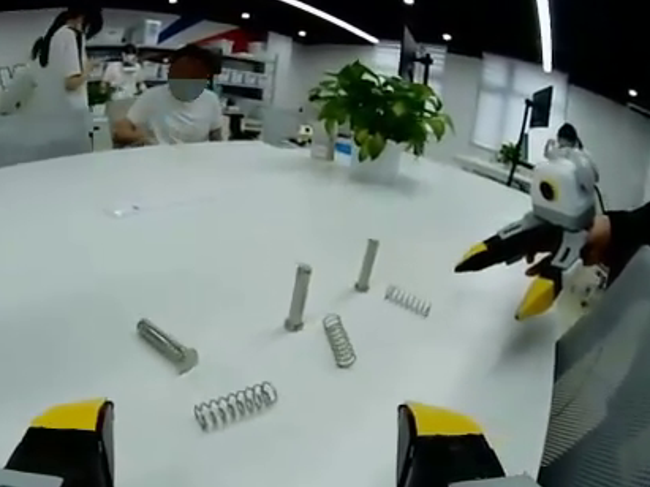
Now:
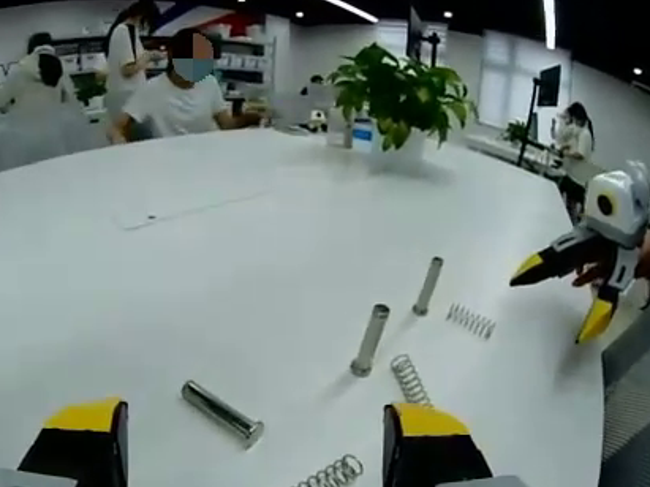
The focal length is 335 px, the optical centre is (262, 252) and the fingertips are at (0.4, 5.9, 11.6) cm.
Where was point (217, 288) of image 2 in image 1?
[181, 262]
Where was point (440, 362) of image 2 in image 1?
[374, 329]
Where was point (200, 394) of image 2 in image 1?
[149, 328]
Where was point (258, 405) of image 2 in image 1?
[198, 342]
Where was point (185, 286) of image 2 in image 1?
[154, 260]
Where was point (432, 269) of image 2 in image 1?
[369, 249]
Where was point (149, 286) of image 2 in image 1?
[123, 259]
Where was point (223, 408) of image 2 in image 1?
[166, 338]
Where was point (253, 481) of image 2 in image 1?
[184, 398]
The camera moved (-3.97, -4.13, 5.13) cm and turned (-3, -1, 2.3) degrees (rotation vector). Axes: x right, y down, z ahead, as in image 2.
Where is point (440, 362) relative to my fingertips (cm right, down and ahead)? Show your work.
In image 1: (374, 329)
Lens distortion: too large to triangulate
Depth ~ 23.8 cm
Right of the camera ~ 14.7 cm
Down from the camera ~ 9.1 cm
From the fingertips = (right, down, depth) - fingertips = (14.7, 9.1, 23.8) - (0.4, 5.9, 11.6) = (14.3, 3.2, 12.2) cm
Would closing now pinch that exact spot? no
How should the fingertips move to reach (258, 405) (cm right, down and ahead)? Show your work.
In image 1: (198, 342)
Lens distortion: too large to triangulate
Depth ~ 20.3 cm
Right of the camera ~ -0.3 cm
Down from the camera ~ 10.0 cm
From the fingertips = (right, down, depth) - fingertips = (-0.3, 10.0, 20.3) - (0.4, 5.9, 11.6) = (-0.7, 4.1, 8.7) cm
Would closing now pinch that exact spot? no
